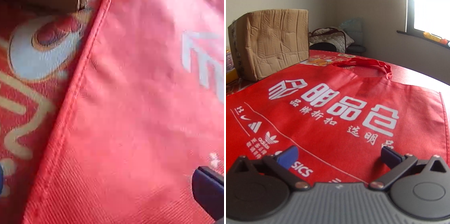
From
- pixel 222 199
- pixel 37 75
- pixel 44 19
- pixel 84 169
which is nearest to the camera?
pixel 222 199

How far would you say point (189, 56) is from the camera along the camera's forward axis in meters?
0.278

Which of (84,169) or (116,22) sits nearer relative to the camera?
(84,169)

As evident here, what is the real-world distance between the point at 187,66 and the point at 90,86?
4.25 inches

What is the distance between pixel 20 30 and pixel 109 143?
12.0cm

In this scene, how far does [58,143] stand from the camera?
0.548ft

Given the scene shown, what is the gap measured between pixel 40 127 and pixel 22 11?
0.392ft

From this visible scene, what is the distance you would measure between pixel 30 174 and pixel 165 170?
0.083 metres

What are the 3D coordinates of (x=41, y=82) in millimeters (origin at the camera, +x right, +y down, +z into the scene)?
(-49, -20, 202)

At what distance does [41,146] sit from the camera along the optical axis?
0.569ft

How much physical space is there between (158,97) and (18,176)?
0.120 m

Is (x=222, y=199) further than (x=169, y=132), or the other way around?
(x=169, y=132)

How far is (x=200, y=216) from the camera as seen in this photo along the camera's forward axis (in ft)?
0.559

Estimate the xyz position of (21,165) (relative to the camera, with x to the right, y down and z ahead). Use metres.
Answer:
(-0.050, 0.030, 0.161)

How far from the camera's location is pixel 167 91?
0.234 meters

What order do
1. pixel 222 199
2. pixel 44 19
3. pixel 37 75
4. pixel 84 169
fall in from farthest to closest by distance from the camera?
pixel 44 19
pixel 37 75
pixel 84 169
pixel 222 199

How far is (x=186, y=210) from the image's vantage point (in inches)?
6.72

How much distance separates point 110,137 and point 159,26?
152 millimetres

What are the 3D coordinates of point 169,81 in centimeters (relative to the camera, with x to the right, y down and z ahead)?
(4.7, -2.5, 24.3)

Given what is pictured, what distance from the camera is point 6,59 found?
20.3 centimetres

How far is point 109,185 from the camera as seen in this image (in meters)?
0.165

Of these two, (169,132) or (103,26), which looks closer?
(169,132)

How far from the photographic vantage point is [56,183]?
15.4cm
